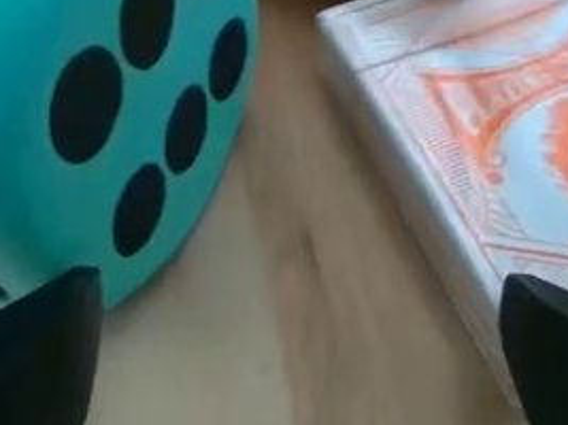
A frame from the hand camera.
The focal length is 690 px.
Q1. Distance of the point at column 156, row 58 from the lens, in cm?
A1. Close to 11.2 cm.

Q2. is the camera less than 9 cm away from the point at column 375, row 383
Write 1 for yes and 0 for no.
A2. 0

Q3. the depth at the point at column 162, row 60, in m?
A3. Roughly 0.113 m.

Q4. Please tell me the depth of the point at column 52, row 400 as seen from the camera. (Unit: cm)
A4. 8.4 cm from the camera.

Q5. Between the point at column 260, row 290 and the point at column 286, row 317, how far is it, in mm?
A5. Around 8 mm.

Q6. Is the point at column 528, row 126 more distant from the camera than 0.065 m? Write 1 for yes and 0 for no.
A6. 1

